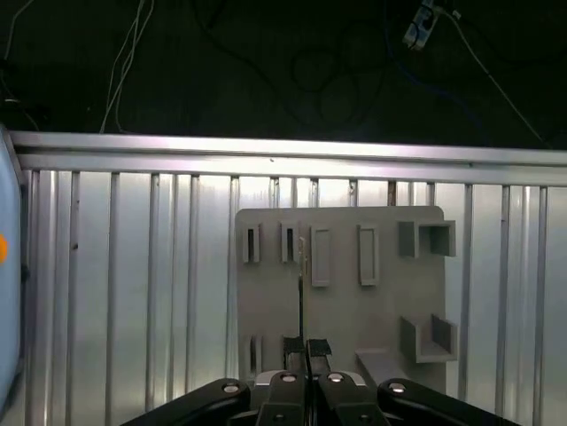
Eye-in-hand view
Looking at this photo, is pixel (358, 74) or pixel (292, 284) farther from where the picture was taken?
pixel (358, 74)
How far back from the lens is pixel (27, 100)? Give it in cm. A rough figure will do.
118 cm
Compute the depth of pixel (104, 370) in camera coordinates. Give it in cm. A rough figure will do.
35 cm
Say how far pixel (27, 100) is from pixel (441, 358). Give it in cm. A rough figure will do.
143 cm
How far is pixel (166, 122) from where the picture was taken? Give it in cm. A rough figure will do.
119 cm
